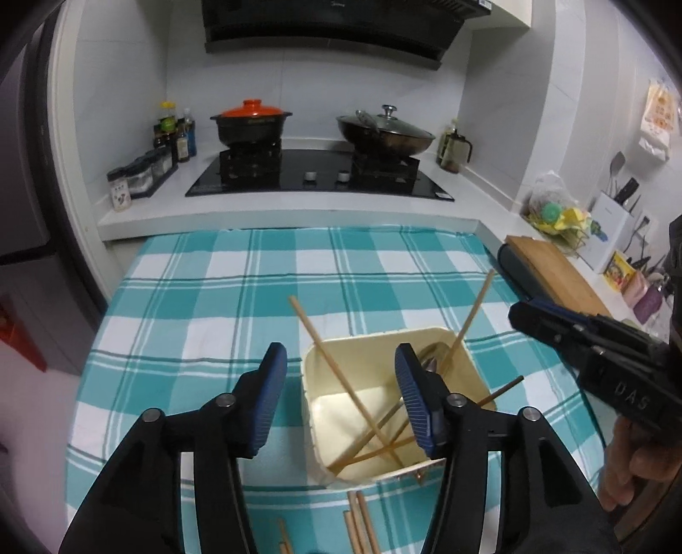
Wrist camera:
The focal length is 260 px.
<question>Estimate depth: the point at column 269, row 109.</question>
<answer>Approx. 618 millimeters</answer>
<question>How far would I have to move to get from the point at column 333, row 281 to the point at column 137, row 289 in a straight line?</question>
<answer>Approx. 378 millimeters</answer>
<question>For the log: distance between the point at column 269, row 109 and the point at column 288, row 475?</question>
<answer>Approx. 820 millimeters</answer>
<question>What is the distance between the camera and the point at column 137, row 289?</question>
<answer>Approx. 390 millimeters</answer>
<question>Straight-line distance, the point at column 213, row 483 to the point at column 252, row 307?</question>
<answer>Approx. 371 millimeters</answer>
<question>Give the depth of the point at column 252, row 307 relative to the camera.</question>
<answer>Approx. 402 millimeters</answer>
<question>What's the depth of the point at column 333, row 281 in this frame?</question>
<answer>Approx. 465 millimeters</answer>
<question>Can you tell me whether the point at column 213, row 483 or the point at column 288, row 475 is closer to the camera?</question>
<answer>The point at column 213, row 483</answer>
